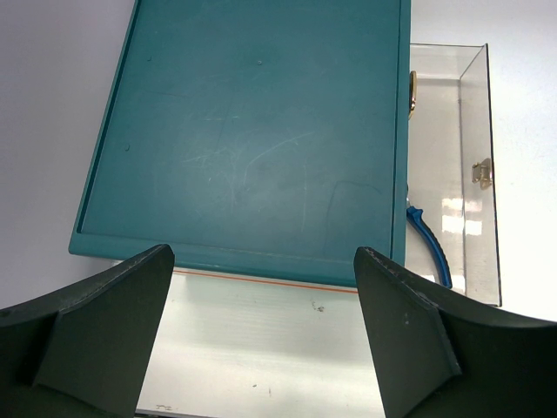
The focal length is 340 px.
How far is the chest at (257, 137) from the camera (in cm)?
24.6
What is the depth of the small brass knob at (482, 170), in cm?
41.3
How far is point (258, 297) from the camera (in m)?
0.441
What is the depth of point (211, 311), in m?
0.443
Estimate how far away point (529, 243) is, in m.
0.420
